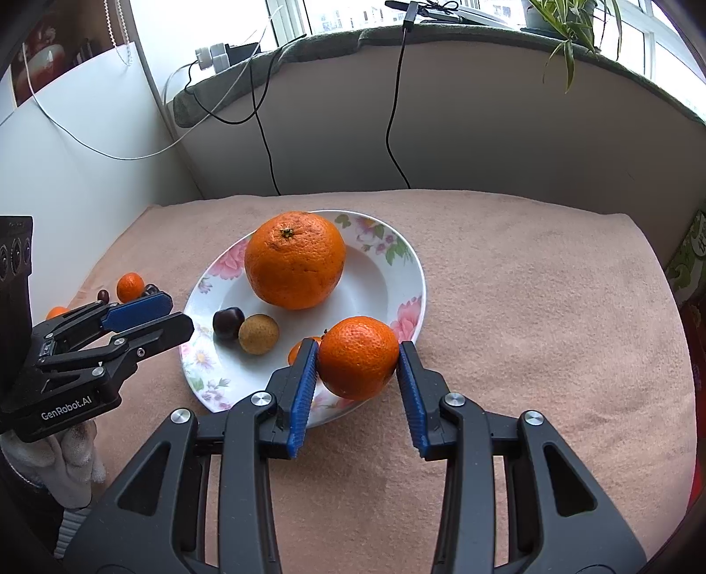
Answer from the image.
| the spot at column 397, row 409 depth (centimetres) | 14.0 |
| the spot at column 193, row 417 depth value (centimetres) | 6.2 |
| the spot at column 438, row 273 distance from the spot at column 519, row 156 (centimetres) | 27.6 |
| camera-to-spot at column 214, row 173 distance (centimetres) | 50.7 |
| the spot at column 574, row 182 depth estimate (centimetres) | 30.6 |
| the spot at column 519, row 156 observed depth (centimetres) | 31.6 |
| nearer item, the spot at column 438, row 273 vs the spot at column 271, row 477 | spot at column 271, row 477 |
| 3D dist the spot at column 193, row 417 to the spot at column 271, row 477 (centimetres) | 9.2 |
